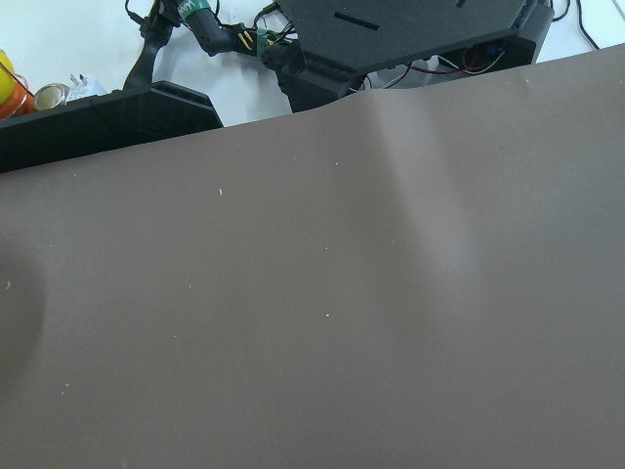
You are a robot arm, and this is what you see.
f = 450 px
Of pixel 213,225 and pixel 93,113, pixel 93,113 is higher.
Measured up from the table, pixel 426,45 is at 2.2 centimeters.
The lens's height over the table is 36.3 centimeters.
